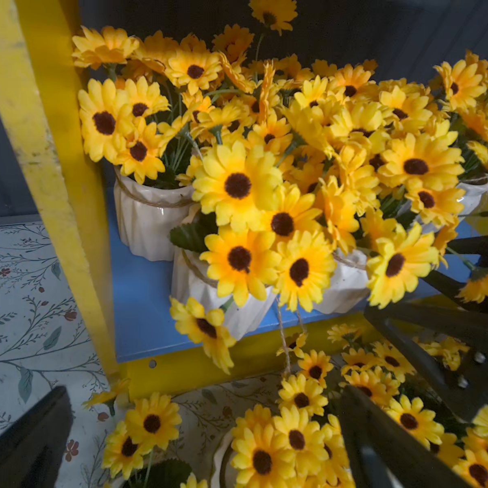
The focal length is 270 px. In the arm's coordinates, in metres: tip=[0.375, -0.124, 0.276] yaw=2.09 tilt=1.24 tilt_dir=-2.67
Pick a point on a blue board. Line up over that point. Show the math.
Blue board: at (147, 336)
Where the gripper would land: (175, 469)
Error right in the picture ~ -0.030 m
Error up in the picture ~ 0.077 m
Picture right, in the arm's axes = (cos(yaw), sin(yaw)) = (cos(2.09), sin(2.09)) = (-0.496, 0.868)
Picture up, in the arm's axes = (-sin(yaw), cos(yaw)) = (-0.868, -0.496)
Move = error right * picture right + error up * picture up = -0.030 * (-0.496, 0.868) + 0.077 * (-0.868, -0.496) = (-0.052, -0.064) m
Goal = tip + move = (0.375, -0.124) + (-0.052, -0.064) = (0.323, -0.188) m
Length of the move = sqrt((-0.052)**2 + (-0.064)**2) = 0.082 m
Lined up before the move (within 0.02 m)? 0.082 >= 0.02, so no
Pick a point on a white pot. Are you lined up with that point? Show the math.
White pot: at (147, 222)
Where the gripper would land: (175, 469)
Error right in the picture ~ -0.039 m
Error up in the picture ~ 0.149 m
Picture right, in the arm's axes = (cos(yaw), sin(yaw)) = (cos(2.09), sin(2.09)) = (-0.496, 0.868)
Picture up, in the arm's axes = (-sin(yaw), cos(yaw)) = (-0.868, -0.496)
Move = error right * picture right + error up * picture up = -0.039 * (-0.496, 0.868) + 0.149 * (-0.868, -0.496) = (-0.110, -0.108) m
Goal = tip + move = (0.375, -0.124) + (-0.110, -0.108) = (0.265, -0.232) m
Length of the move = sqrt((-0.110)**2 + (-0.108)**2) = 0.154 m
Lined up (within 0.02 m)? 0.154 >= 0.02, so no
